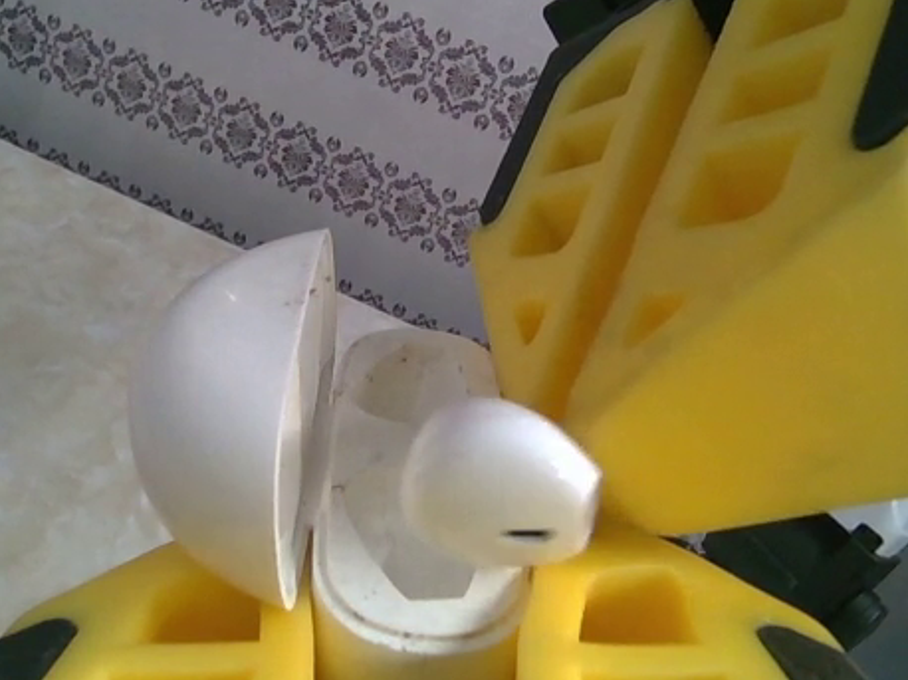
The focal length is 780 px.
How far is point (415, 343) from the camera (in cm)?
9.6
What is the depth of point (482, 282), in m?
0.097
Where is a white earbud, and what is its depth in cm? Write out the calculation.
Location: (502, 486)
Edge pixels: (413, 443), (592, 533)
Size in the image = √((592 − 413)² + (533 − 443)²) = 200 px
True size ≈ 1.7 cm
Depth = focal length × true size / size in the image = 780 × 1.7 / 200 = 6.6 cm
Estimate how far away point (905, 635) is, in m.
0.576
